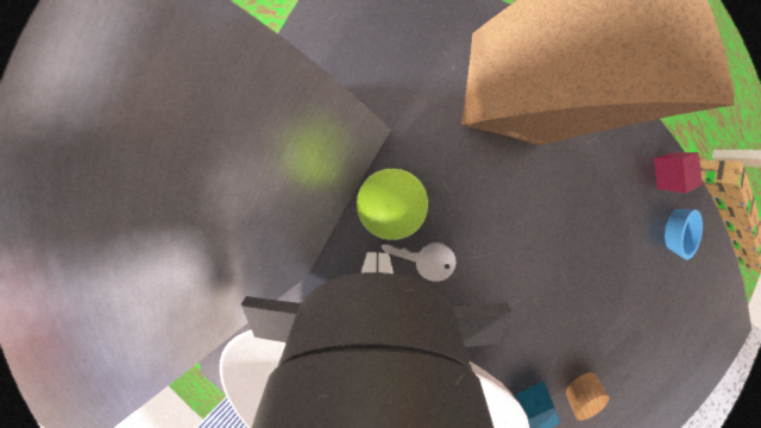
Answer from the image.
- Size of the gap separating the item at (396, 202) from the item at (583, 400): 22.0 centimetres
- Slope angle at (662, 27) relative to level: 68°
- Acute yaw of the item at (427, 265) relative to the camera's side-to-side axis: 4°
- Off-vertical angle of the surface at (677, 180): 0°
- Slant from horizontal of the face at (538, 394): 90°
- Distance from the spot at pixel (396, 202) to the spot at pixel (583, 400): 23.9 centimetres
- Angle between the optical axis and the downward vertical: 16°
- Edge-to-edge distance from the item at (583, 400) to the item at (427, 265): 18.2 centimetres
